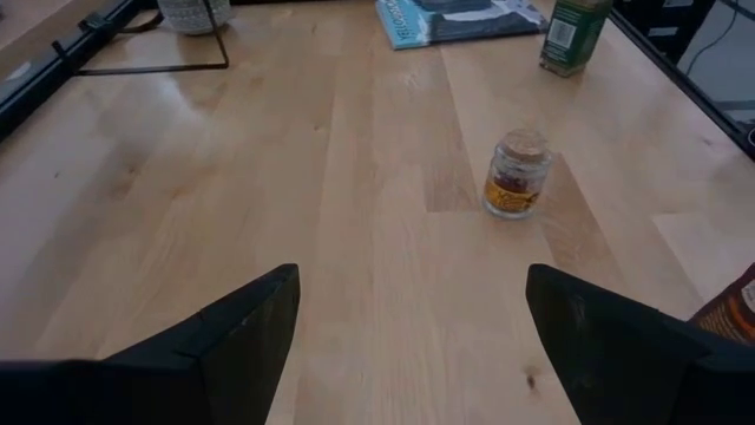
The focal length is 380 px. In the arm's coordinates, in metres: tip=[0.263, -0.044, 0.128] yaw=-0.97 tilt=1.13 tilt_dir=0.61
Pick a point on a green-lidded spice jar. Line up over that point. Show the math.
Green-lidded spice jar: at (578, 18)
Where the gripper would land: (402, 424)
Gap right in the picture ≈ 0.192 m
Gap up in the picture ≈ 0.357 m
Picture right, in the arm's axes = (cos(yaw), sin(yaw)) = (cos(-0.97), sin(-0.97)) = (0.565, -0.825)
Picture up, in the arm's axes = (-sin(yaw), cos(yaw)) = (0.825, 0.565)
Move = gap right × picture right + gap up × picture up = 0.192 × (0.565, -0.825) + 0.357 × (0.825, 0.565) = (0.403, 0.043) m
New position = tip + move = (0.263, -0.044) + (0.403, 0.043) = (0.666, -0.001) m
Distance to move = √(0.403² + 0.043²) = 0.405 m
Lined up already (within 0.02 m)? 0.405 ≥ 0.02, so no
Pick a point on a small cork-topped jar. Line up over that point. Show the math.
Small cork-topped jar: at (520, 163)
Where the gripper would land: (402, 424)
Gap right in the picture ≈ 0.083 m
Gap up in the picture ≈ 0.144 m
Picture right, in the arm's axes = (cos(yaw), sin(yaw)) = (cos(-0.97), sin(-0.97)) = (0.565, -0.825)
Picture up, in the arm's axes = (-sin(yaw), cos(yaw)) = (0.825, 0.565)
Move = gap right × picture right + gap up × picture up = 0.083 × (0.565, -0.825) + 0.144 × (0.825, 0.565) = (0.166, 0.013) m
New position = tip + move = (0.263, -0.044) + (0.166, 0.013) = (0.429, -0.031) m
Distance to move = √(0.166² + 0.013²) = 0.167 m
Lined up already (within 0.02 m)? 0.167 ≥ 0.02, so no
